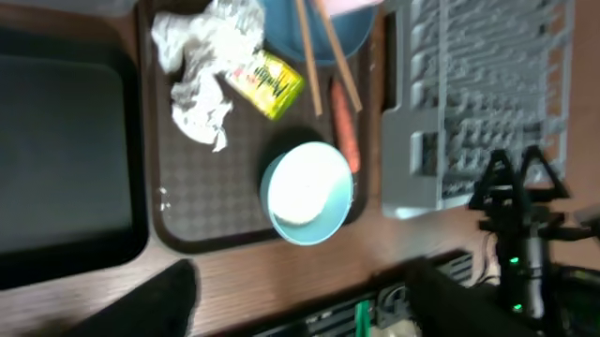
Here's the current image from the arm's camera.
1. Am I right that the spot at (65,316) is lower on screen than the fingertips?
Yes.
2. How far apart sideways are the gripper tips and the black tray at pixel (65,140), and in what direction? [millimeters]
It's 203 mm left.
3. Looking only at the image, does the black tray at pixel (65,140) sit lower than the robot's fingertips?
No.
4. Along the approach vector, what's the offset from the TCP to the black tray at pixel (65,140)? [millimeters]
About 171 mm, forward only.
